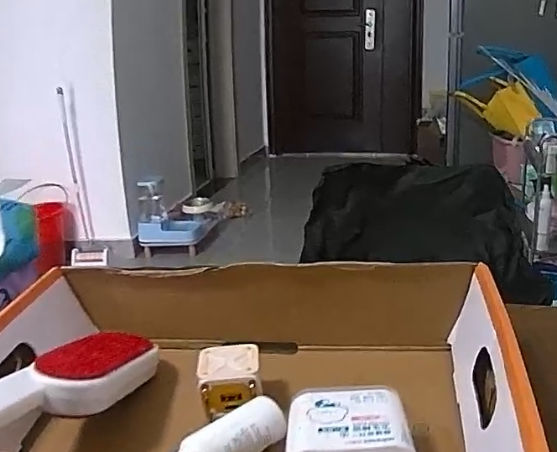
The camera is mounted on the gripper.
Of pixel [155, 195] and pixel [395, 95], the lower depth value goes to pixel [155, 195].
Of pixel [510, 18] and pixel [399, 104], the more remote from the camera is pixel [399, 104].
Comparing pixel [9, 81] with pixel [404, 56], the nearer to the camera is pixel [9, 81].
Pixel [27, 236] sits 1.7 ft from the camera.
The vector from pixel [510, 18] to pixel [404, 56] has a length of 6.2 ft.
